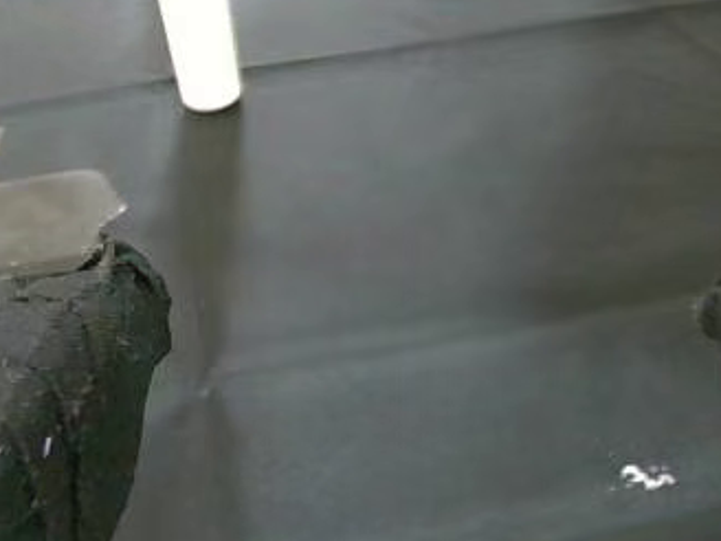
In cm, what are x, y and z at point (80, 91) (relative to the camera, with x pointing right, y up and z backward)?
(-12.9, 8.2, -40.6)

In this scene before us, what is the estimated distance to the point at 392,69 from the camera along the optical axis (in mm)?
397

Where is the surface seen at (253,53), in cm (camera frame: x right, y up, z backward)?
(-5.2, 10.5, -42.4)

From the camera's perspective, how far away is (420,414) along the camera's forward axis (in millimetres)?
232

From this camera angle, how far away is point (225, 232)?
30.5 centimetres

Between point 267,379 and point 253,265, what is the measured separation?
0.175ft

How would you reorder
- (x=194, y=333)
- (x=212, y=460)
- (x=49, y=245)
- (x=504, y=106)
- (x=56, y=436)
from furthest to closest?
(x=504, y=106)
(x=49, y=245)
(x=194, y=333)
(x=212, y=460)
(x=56, y=436)

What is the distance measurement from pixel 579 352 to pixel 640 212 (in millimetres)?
75

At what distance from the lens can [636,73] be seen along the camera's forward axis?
377mm

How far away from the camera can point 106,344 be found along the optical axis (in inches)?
3.41

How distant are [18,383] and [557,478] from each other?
0.16 m

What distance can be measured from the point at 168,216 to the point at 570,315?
0.14 metres

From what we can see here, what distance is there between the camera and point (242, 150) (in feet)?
1.15

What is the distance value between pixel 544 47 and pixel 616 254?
0.16 meters

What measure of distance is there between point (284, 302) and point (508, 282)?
68 millimetres

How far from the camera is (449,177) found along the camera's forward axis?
32.2 cm

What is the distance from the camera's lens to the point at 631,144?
331 millimetres

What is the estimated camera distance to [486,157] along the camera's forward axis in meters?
0.33

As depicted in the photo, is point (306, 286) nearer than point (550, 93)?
Yes

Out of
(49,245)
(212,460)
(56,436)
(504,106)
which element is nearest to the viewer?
(56,436)

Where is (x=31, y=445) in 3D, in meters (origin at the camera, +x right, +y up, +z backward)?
(-0.026, -0.014, -0.071)

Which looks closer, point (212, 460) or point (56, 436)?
point (56, 436)

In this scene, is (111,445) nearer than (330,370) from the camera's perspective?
Yes
